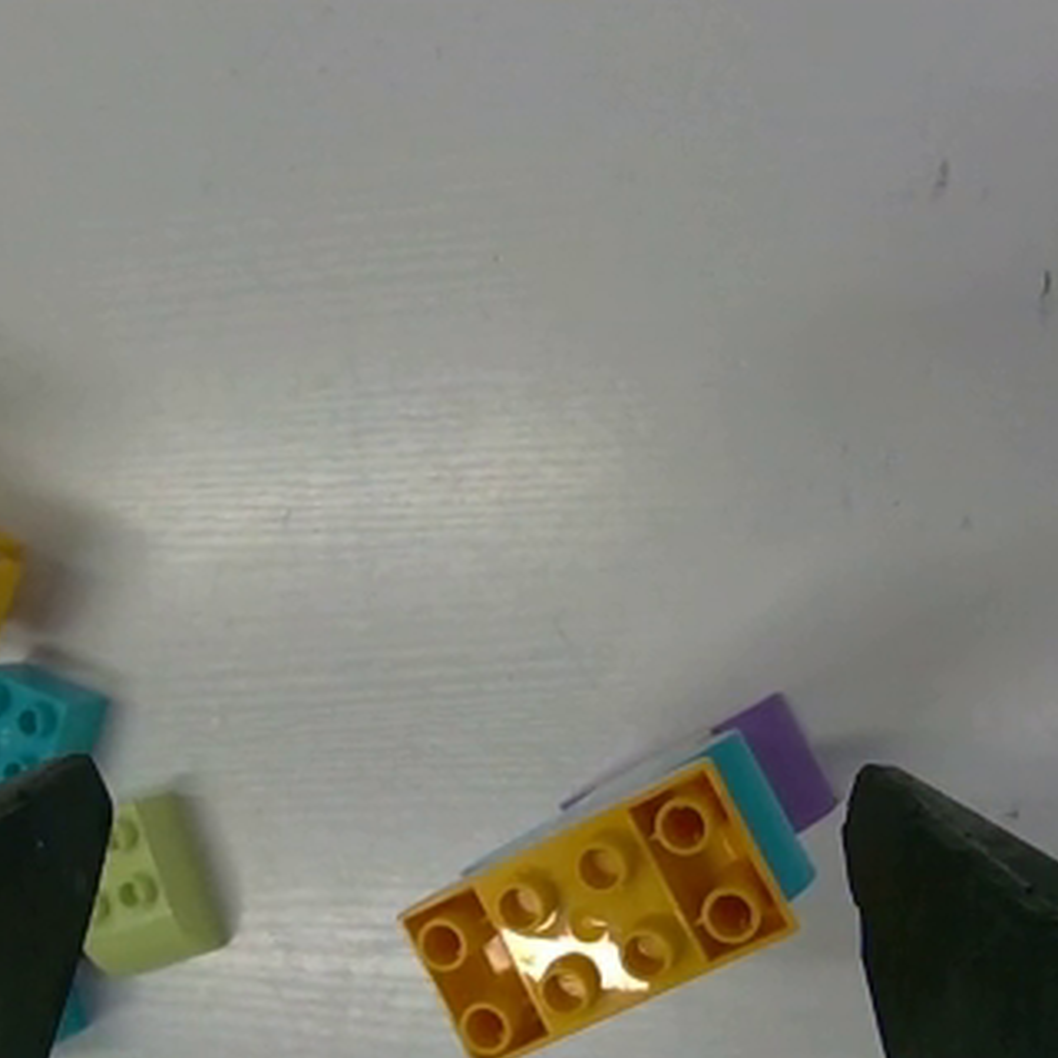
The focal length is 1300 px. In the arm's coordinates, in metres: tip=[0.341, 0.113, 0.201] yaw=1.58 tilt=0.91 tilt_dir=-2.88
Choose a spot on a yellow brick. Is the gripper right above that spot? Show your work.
Yellow brick: pixel (646, 894)
Where the gripper would land: (728, 700)
Gap right in the picture: about 0.005 m (measured in the arm's xy plane; from this camera angle, the point appears left of the landing spot)
Gap up in the picture: about -0.026 m
Picture right, in the arm's axes = (cos(yaw), sin(yaw)) = (cos(1.58), sin(1.58)) = (-0.009, 1.000)
Picture up, in the arm's axes = (-sin(yaw), cos(yaw)) = (-1.000, -0.009)
Move = gap right * picture right + gap up * picture up = 0.005 * (-0.009, 1.000) + (-0.026) * (-1.000, -0.009) = (0.026, 0.005) m
Target = tip + move = (0.341, 0.113) + (0.026, 0.005) = (0.367, 0.118) m
Distance to move = sqrt(0.026^2 + 0.005^2) = 0.026 m
Lined up (within 0.02 m)? 0.026 >= 0.02, so no
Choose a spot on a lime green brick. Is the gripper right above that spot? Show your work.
Lime green brick: pixel (153, 910)
Where the gripper would land: (728, 700)
Gap right in the picture: about -0.153 m
Gap up in the picture: about -0.059 m
Picture right, in the arm's axes = (cos(yaw), sin(yaw)) = (cos(1.58), sin(1.58)) = (-0.009, 1.000)
Picture up, in the arm's axes = (-sin(yaw), cos(yaw)) = (-1.000, -0.009)
Move = gap right * picture right + gap up * picture up = -0.153 * (-0.009, 1.000) + (-0.059) * (-1.000, -0.009) = (0.060, -0.152) m
Target = tip + move = (0.341, 0.113) + (0.060, -0.152) = (0.401, -0.039) m
Distance to move = sqrt(0.060^2 + (-0.152)^2) = 0.163 m
Lined up (within 0.02 m)? 0.163 >= 0.02, so no
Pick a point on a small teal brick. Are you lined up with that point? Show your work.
Small teal brick: pixel (31, 719)
Where the gripper would land: (728, 700)
Gap right in the picture: about -0.190 m
Gap up in the picture: about -0.007 m
Picture right, in the arm's axes = (cos(yaw), sin(yaw)) = (cos(1.58), sin(1.58)) = (-0.009, 1.000)
Picture up, in the arm's axes = (-sin(yaw), cos(yaw)) = (-1.000, -0.009)
Move = gap right * picture right + gap up * picture up = -0.190 * (-0.009, 1.000) + (-0.007) * (-1.000, -0.009) = (0.009, -0.190) m
Target = tip + move = (0.341, 0.113) + (0.009, -0.190) = (0.350, -0.077) m
Distance to move = sqrt(0.009^2 + (-0.190)^2) = 0.190 m
Lined up (within 0.02 m)? 0.190 >= 0.02, so no
